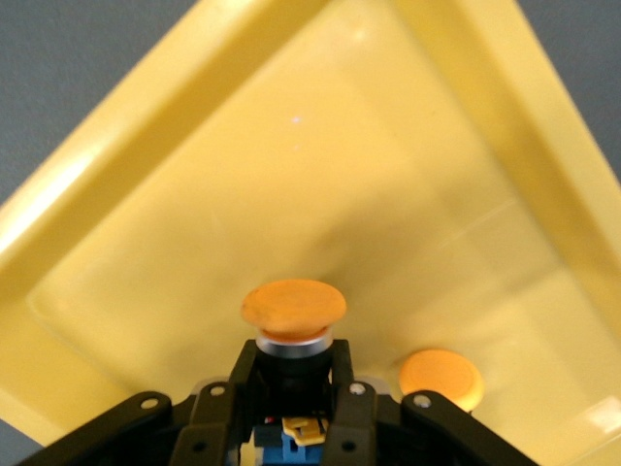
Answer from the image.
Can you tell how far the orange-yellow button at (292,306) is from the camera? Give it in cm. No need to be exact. 14 cm.
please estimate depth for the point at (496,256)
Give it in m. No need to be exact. 0.18 m.
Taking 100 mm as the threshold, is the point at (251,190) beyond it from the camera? Yes.
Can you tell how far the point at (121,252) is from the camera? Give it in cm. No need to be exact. 18 cm.
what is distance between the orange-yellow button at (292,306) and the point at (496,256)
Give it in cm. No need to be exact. 11 cm.
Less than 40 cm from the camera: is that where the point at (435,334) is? Yes.
